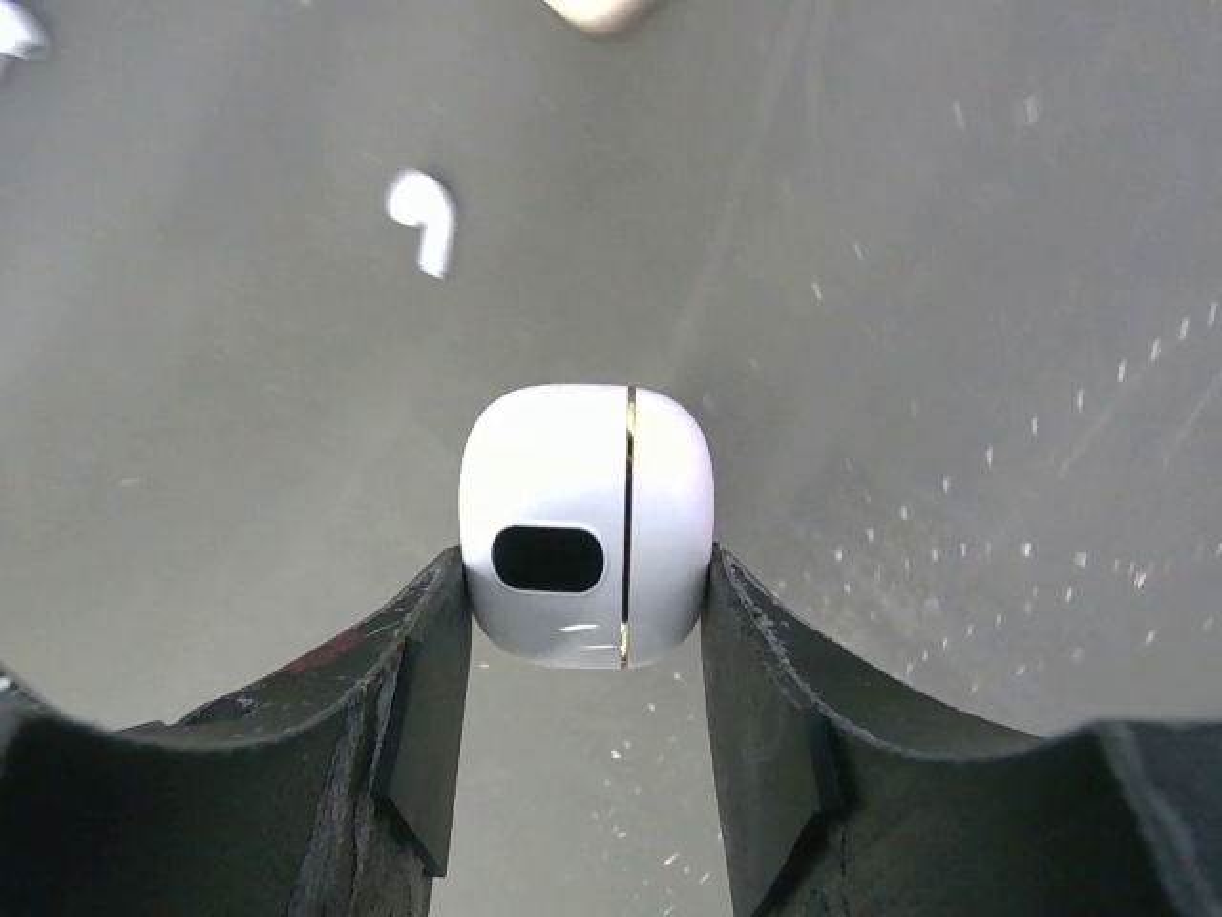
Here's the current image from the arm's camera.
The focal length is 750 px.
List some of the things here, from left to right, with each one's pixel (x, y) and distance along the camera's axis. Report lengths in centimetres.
- white rounded object: [415, 199], 24.6 cm
- white wireless earbud: [587, 512], 12.2 cm

